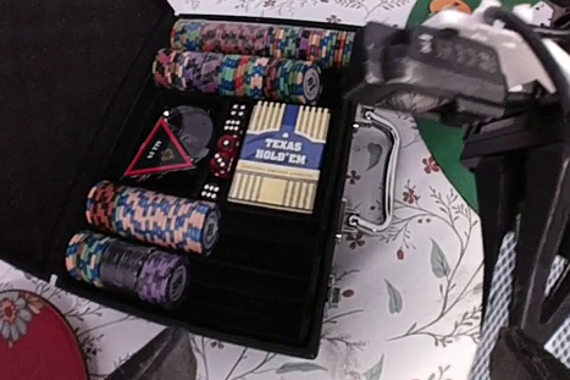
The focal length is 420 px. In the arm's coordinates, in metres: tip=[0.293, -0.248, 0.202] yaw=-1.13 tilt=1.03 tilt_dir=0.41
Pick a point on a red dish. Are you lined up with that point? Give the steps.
Red dish: pixel (21, 369)
Going straight down, the gripper lands at: (332, 375)
Error right in the image ≈ -0.252 m
Error up in the image ≈ -0.032 m
Image right, in the arm's axes = (cos(yaw), sin(yaw)) = (cos(-1.13), sin(-1.13)) = (0.427, -0.904)
Image up, in the arm's axes = (-sin(yaw), cos(yaw)) = (0.904, 0.427)
Move = error right * image right + error up * image up = -0.252 * (0.427, -0.904) + (-0.032) * (0.904, 0.427) = (-0.137, 0.214) m
New position = tip + move = (0.293, -0.248) + (-0.137, 0.214) = (0.156, -0.034) m
Length of the move = sqrt((-0.137)^2 + 0.214^2) = 0.254 m
Lined up (within 0.02 m)? 0.254 >= 0.02, so no
